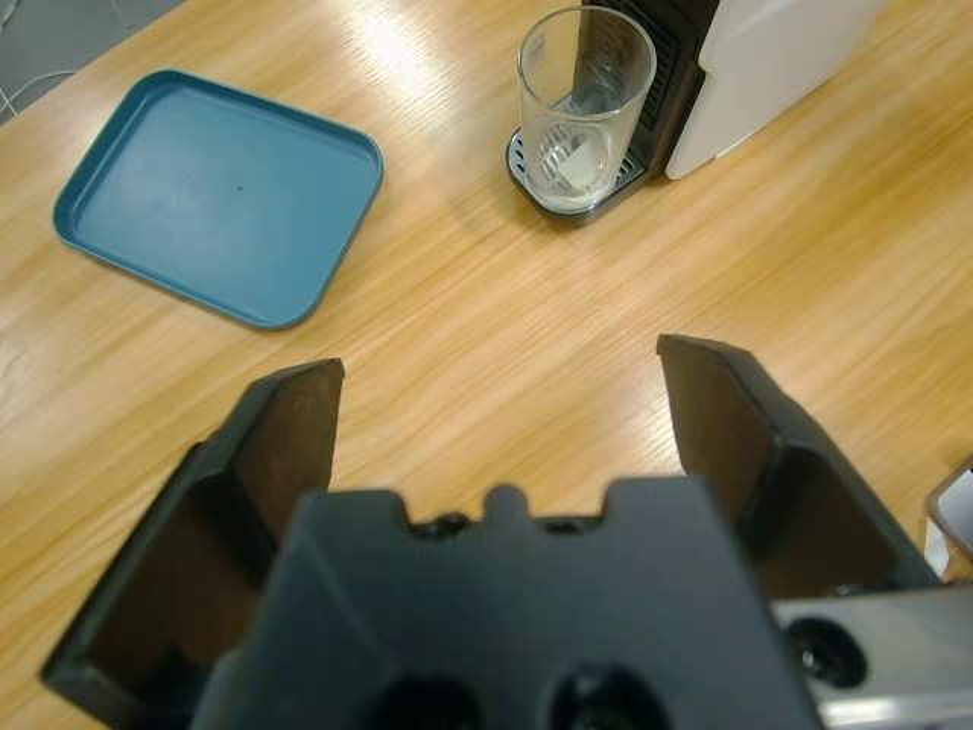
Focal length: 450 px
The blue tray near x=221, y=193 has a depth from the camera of 35.3 cm.
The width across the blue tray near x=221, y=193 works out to 17.1 cm.
